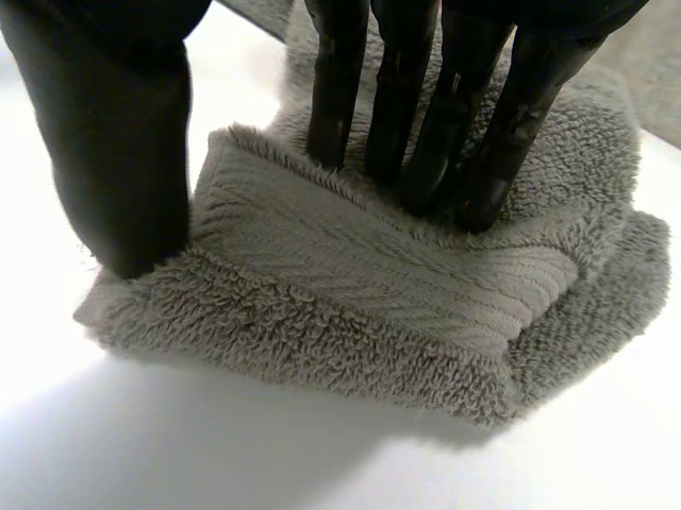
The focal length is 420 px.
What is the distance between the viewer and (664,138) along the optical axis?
2.015ft

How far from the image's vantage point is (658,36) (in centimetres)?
59.0

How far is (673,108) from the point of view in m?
0.602

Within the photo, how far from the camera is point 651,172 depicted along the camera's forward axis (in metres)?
0.514
